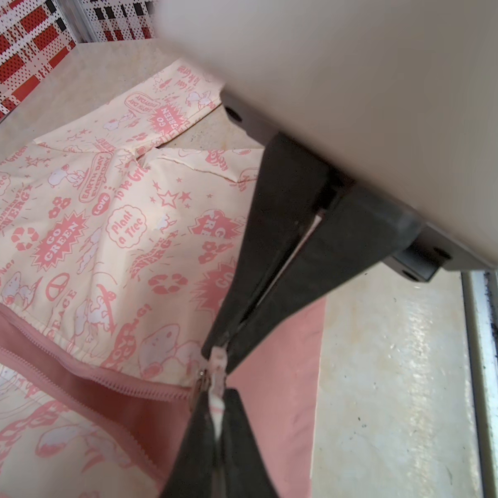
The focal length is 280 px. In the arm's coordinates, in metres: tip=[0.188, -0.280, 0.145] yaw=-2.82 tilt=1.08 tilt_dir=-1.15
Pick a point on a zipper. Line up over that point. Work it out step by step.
Zipper: pixel (160, 393)
Where the gripper would land: (251, 430)
Gap right in the picture ≈ -0.069 m
Gap up in the picture ≈ 0.024 m
Picture right, in the arm's axes = (cos(yaw), sin(yaw)) = (cos(-2.82), sin(-2.82)) = (-0.949, -0.316)
Picture up, in the arm's axes = (-sin(yaw), cos(yaw)) = (0.316, -0.949)
Move = gap right × picture right + gap up × picture up = -0.069 × (-0.949, -0.316) + 0.024 × (0.316, -0.949) = (0.073, -0.001) m
New position = tip + move = (0.188, -0.280) + (0.073, -0.001) = (0.261, -0.281) m
Distance to move = √(0.073² + (-0.001)²) = 0.073 m
Lined up already (within 0.02 m)? 0.073 ≥ 0.02, so no
